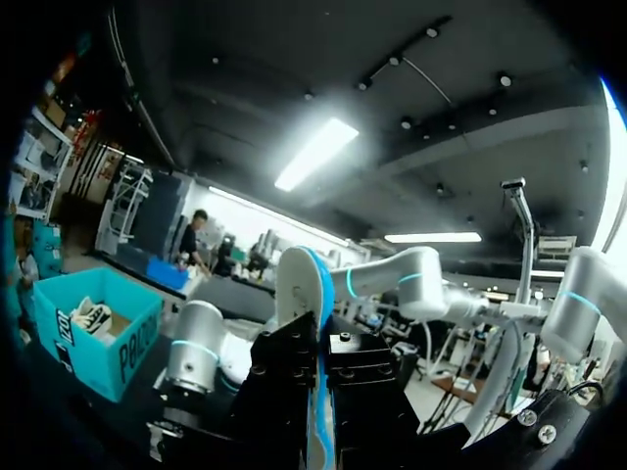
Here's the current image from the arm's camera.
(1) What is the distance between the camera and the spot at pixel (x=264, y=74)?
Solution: The depth is 1.70 m.
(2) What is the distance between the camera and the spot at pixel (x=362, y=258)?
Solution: The depth is 4.74 m.
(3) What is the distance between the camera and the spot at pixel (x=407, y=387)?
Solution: The depth is 2.00 m.
